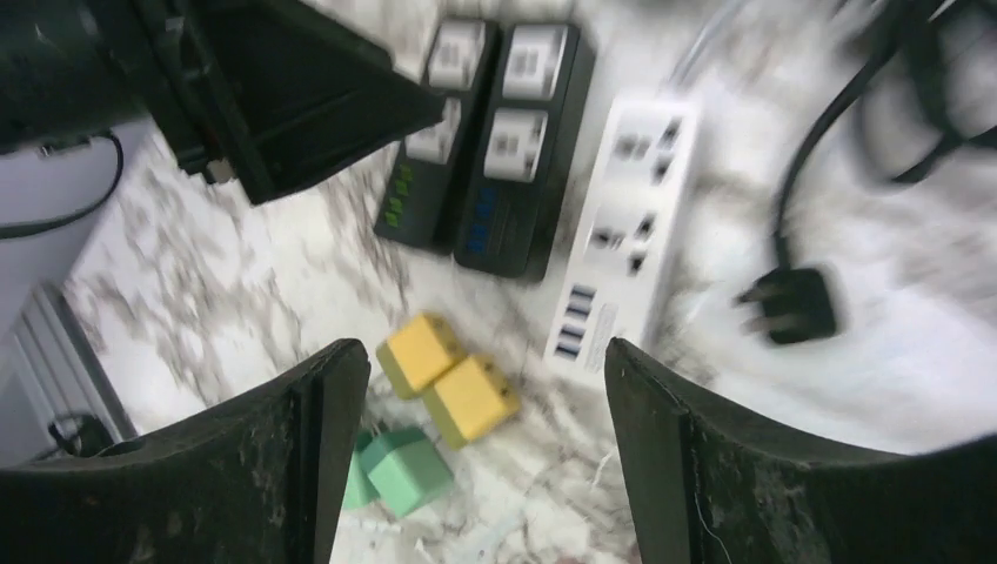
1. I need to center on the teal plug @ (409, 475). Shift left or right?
Left
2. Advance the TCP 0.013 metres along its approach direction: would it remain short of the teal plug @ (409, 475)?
Yes
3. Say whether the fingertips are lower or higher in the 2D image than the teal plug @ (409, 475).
Higher
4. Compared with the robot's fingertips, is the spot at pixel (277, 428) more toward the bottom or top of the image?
Bottom
